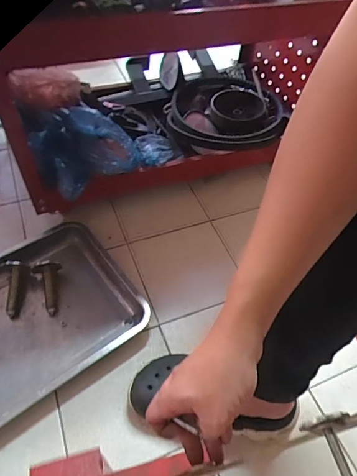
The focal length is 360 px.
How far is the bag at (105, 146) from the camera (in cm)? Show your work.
Edges: (31, 151), (174, 152)
Physical size ≈ 28.8 cm
Apparent size = √((174 - 31)² + (152 - 151)²) = 143 px
Distance from the camera = focal length × physical size / apparent size = 360 × 28.8 / 143 = 72.5 cm
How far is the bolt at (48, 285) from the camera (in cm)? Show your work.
Edges: (35, 264), (55, 315)
Physical size ≈ 9.8 cm
Apparent size = √((55 - 35)² + (315 - 264)²) = 55 px
Distance from the camera = focal length × physical size / apparent size = 360 × 9.8 / 55 = 64.1 cm
